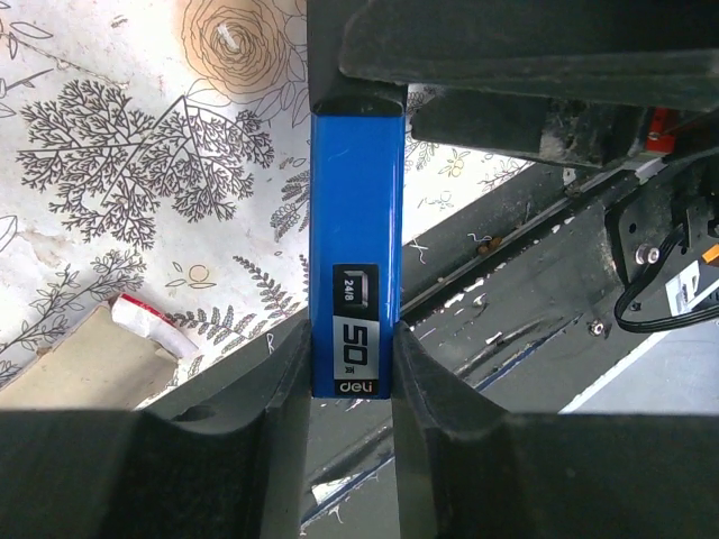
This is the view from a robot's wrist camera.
Prompt: Tell me the distance between the camera and the spot at (33, 175). A rough figure will do.
Response: roughly 15 cm

Prompt: Tell me the distance between the camera and the spot at (383, 257). A rough figure will do.
Response: roughly 12 cm

Prompt: Tell me the distance between the camera and the spot at (354, 70). A rough figure will do.
Response: roughly 10 cm

Prompt: Tell me the distance between the camera and the spot at (87, 185). A rough figure will do.
Response: roughly 16 cm

Prompt: Tell me the distance between the camera and the spot at (180, 81). A rough figure will do.
Response: roughly 16 cm

Prompt: Tell me the distance between the camera and the spot at (639, 188). A rough figure will do.
Response: roughly 26 cm

Prompt: Judging from the image, how far is the spot at (639, 188) from the spot at (87, 185)? A rough figure will do.
Response: roughly 29 cm

